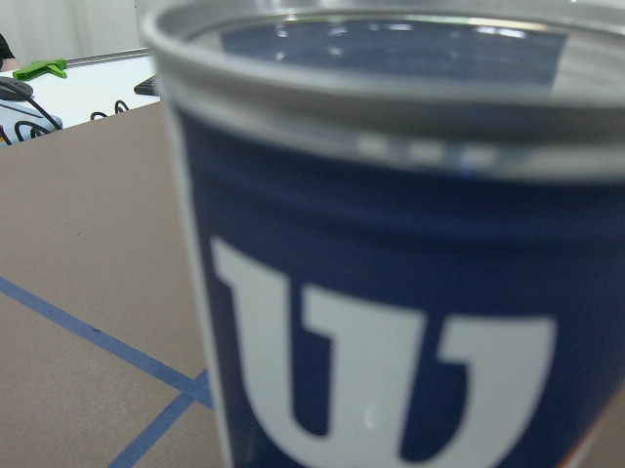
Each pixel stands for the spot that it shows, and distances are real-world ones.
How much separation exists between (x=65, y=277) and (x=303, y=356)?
25.2 centimetres

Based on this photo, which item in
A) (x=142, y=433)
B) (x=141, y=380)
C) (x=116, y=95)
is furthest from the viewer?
(x=116, y=95)

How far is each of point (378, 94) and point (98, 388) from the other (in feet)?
0.718

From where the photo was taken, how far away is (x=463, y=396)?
0.157 metres

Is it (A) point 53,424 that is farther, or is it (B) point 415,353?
(A) point 53,424

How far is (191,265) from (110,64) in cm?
113.9

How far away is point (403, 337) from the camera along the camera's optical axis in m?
0.152

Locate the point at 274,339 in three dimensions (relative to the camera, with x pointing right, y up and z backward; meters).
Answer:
(-0.014, -0.038, -0.163)

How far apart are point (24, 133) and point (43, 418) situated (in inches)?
21.14

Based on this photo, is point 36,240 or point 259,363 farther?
point 36,240

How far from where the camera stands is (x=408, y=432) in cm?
15.0

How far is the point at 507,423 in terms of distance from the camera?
0.550ft

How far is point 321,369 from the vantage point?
0.154m

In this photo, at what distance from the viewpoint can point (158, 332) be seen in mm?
295

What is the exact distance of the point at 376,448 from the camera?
0.152 m

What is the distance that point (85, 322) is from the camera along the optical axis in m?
0.298

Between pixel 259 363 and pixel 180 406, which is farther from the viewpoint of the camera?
pixel 180 406

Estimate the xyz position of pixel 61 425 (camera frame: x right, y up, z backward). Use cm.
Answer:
(-13.1, -9.9, -23.5)

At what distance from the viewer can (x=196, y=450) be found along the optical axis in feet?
0.755

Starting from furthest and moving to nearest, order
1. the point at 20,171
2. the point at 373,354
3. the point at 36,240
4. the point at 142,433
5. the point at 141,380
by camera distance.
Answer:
the point at 20,171 > the point at 36,240 > the point at 141,380 > the point at 142,433 > the point at 373,354

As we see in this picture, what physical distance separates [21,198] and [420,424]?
1.384 feet

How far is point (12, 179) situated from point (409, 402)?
461 mm

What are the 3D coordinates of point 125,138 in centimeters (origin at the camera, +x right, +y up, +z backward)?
(-23.1, 12.0, -56.0)
